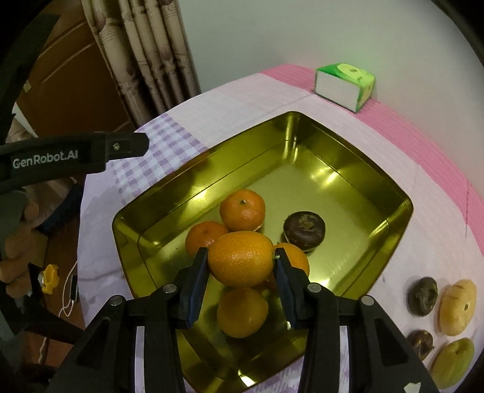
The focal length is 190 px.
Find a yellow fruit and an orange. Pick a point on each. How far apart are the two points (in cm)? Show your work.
Yellow fruit: at (242, 310), depth: about 11.3 cm
Orange: at (242, 210), depth: about 15.3 cm
Offset across the image: about 6.7 cm
Depth offset = 15.3 - 11.3 = 4.0 cm
Distance = sqrt(offset across the image^2 + depth offset^2) = sqrt(6.7^2 + 4.0^2) = 7.8 cm
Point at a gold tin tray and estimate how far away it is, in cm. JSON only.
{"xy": [289, 158], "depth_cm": 21.8}
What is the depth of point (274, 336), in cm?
12.6
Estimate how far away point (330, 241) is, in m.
0.16
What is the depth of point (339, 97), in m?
0.27
